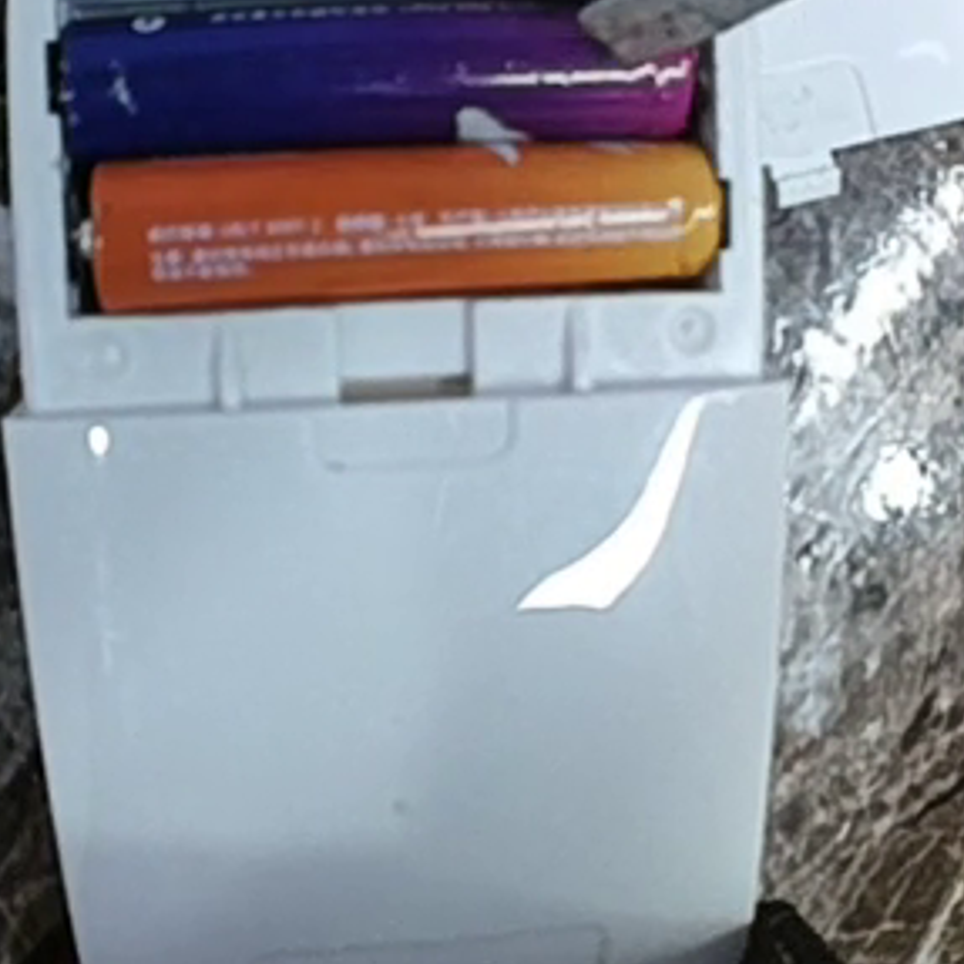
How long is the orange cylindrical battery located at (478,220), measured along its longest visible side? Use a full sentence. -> Tip to tip, the orange cylindrical battery located at (478,220) measures about 1.7 in.
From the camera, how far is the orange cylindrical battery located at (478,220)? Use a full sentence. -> The orange cylindrical battery located at (478,220) is at a depth of 2.9 in.
